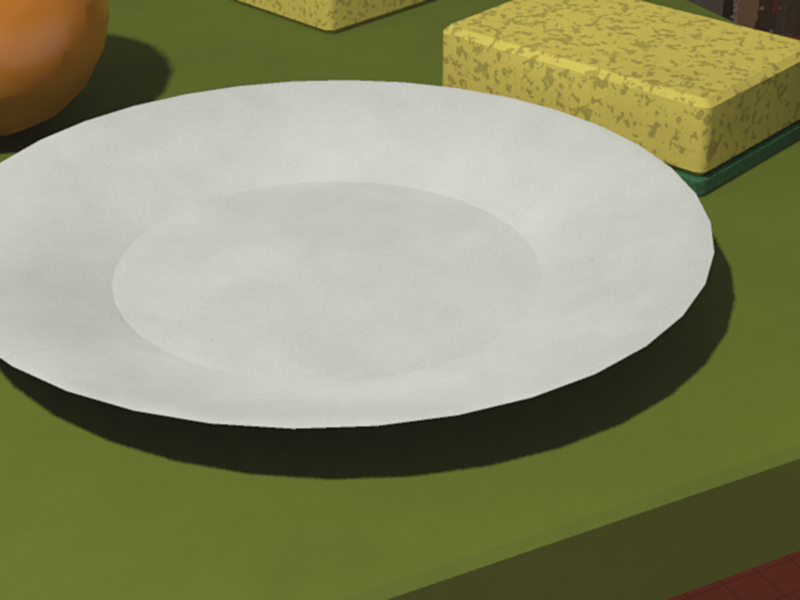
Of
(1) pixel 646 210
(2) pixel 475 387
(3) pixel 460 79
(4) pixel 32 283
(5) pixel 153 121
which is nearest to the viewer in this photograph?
(2) pixel 475 387

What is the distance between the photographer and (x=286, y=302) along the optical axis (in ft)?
1.30

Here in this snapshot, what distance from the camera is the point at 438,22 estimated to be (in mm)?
593

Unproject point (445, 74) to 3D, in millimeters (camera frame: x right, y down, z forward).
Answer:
(14, -71, 507)

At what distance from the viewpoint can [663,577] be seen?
34.3 cm

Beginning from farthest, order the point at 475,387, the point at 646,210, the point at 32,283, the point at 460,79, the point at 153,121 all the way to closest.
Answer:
the point at 460,79 > the point at 153,121 > the point at 646,210 > the point at 32,283 > the point at 475,387

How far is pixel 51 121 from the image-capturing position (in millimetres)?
510

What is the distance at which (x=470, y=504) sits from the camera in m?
0.33

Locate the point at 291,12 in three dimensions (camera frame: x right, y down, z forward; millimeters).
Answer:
(-40, -105, 590)

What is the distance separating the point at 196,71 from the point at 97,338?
198mm

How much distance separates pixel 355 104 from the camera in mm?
480

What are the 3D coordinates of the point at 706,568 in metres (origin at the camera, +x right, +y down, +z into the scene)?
(0.066, 0.058, 0.349)

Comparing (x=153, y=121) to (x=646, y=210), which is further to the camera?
(x=153, y=121)

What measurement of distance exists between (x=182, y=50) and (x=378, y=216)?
16.0cm

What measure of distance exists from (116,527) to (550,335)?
0.11 metres

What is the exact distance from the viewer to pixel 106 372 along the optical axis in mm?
348

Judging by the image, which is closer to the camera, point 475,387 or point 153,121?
point 475,387

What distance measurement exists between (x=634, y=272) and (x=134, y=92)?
0.693 ft

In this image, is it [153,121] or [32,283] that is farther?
[153,121]

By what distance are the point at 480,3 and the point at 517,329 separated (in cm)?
25.8

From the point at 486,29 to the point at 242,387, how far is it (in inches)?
7.39

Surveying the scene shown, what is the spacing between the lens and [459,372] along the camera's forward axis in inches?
14.11

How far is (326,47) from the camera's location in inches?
22.43
